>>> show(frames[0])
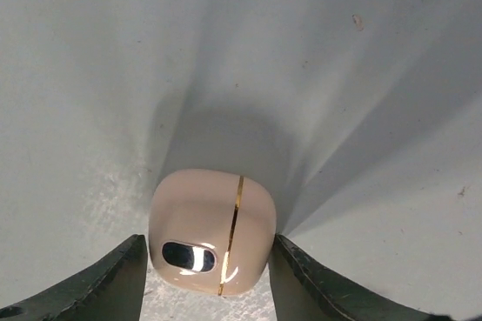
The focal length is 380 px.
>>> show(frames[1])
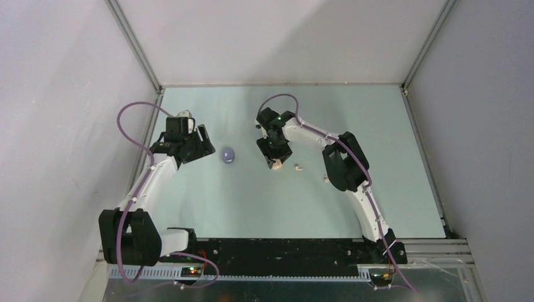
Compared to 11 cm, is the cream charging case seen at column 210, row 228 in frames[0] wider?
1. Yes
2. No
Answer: 2.
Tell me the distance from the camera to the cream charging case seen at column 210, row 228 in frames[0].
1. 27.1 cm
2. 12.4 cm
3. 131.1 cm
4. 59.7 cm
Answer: 2.
